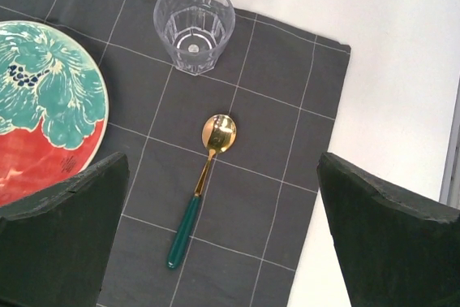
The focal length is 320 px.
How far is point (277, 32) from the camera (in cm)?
42.9
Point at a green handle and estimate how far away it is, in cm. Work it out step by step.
Location: (179, 244)
Opposite edges: (171, 269), (195, 195)
Apparent span = √((195 − 171)² + (269 − 195)²) = 78 px
Real span ≈ 8.5 cm
Distance from the camera = focal length × real span ÷ apparent span = 320 × 8.5 ÷ 78 = 34.9 cm
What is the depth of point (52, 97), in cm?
37.4
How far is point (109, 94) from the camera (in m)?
0.390
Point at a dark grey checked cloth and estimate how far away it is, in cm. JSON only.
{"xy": [278, 74], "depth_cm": 41.8}
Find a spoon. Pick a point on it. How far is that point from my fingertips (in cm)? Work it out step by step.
Where the fingertips would meet: pixel (222, 158), depth ≈ 14.9 cm
Spoon: pixel (219, 131), depth ≈ 37.8 cm
Ahead = object depth − fingertip depth = 37.8 − 14.9 = 22.9 cm
Right of the fingertips ≈ -0.6 cm
Down from the fingertips ≈ -0.7 cm
Straight-line distance = √(ahead² + right² + down²) = √(22.9² + (-0.6)² + (-0.7)²) = 22.9 cm
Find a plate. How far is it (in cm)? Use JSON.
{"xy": [37, 100], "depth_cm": 37.2}
